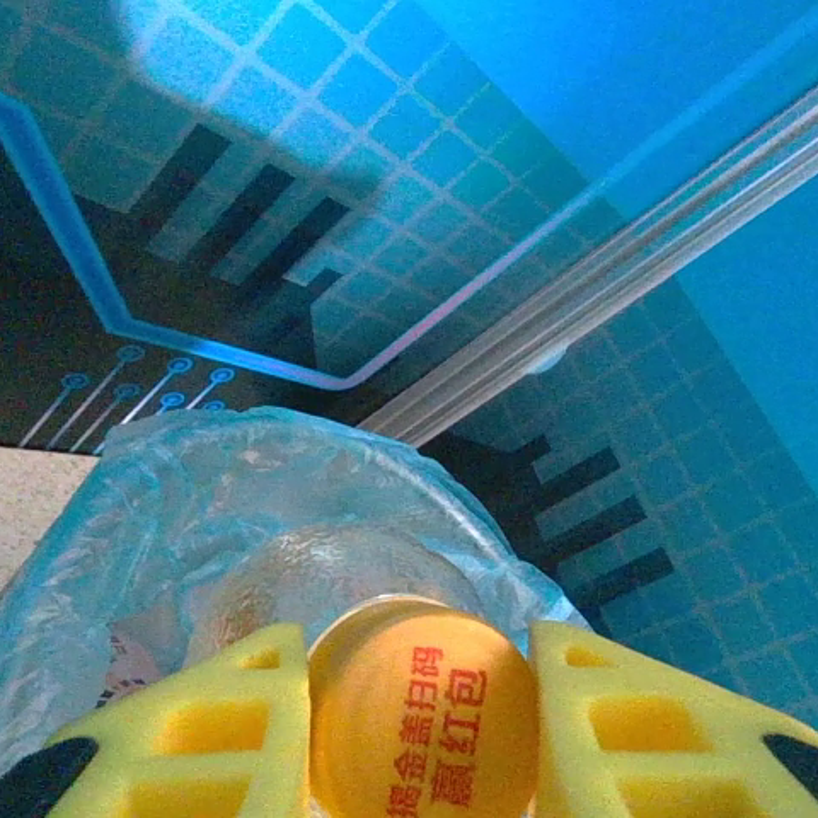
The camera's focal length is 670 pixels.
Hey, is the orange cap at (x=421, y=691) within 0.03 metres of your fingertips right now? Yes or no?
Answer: yes
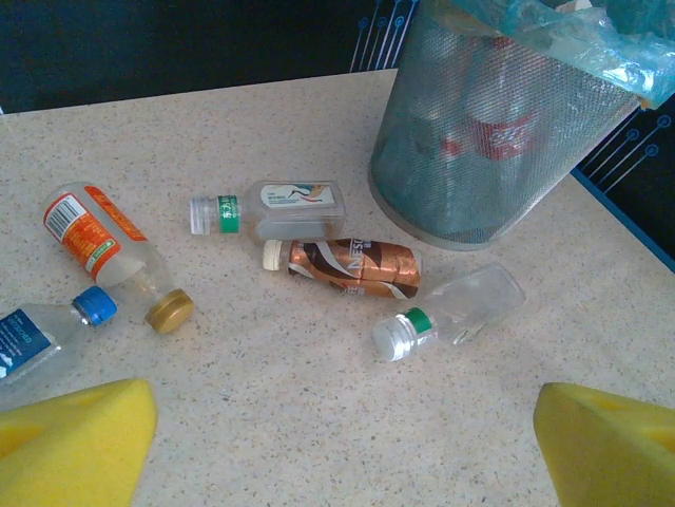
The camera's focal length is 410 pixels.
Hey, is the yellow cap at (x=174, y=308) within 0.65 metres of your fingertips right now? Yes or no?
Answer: yes
